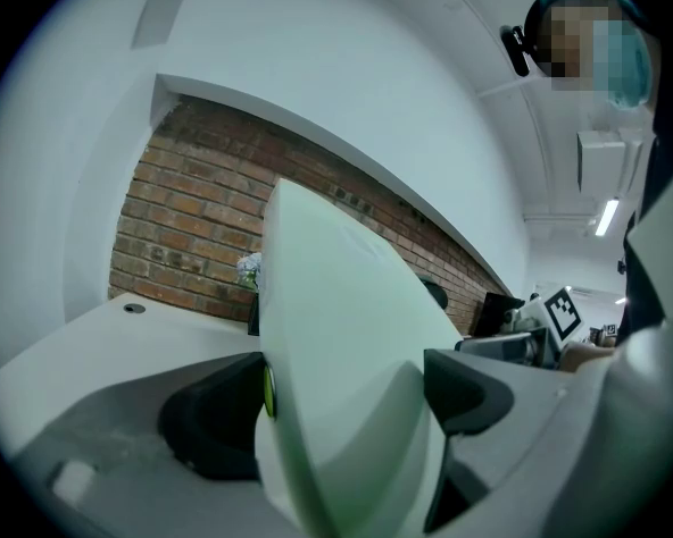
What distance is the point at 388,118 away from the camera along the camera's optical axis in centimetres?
50.0

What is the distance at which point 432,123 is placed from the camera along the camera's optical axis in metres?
0.606

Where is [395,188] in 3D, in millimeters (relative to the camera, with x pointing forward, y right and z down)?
(653, 245, -337)

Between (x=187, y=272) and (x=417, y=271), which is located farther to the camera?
(x=417, y=271)

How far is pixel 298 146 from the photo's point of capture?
52.9 centimetres

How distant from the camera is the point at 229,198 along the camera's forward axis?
46.7 centimetres

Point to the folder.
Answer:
(339,369)

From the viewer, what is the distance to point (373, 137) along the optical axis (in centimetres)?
49.0

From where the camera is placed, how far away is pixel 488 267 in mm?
1174

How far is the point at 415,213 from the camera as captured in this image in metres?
0.822

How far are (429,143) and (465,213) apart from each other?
1.506 feet

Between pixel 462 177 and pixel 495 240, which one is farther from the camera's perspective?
pixel 495 240

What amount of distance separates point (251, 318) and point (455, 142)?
127.7cm

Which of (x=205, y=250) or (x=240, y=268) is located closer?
(x=240, y=268)

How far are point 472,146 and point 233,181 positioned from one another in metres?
1.381

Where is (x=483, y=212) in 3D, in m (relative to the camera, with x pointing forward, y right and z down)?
(0.934, 1.030, -0.392)

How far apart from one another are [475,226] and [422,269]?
0.493 m

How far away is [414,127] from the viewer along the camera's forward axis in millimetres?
560
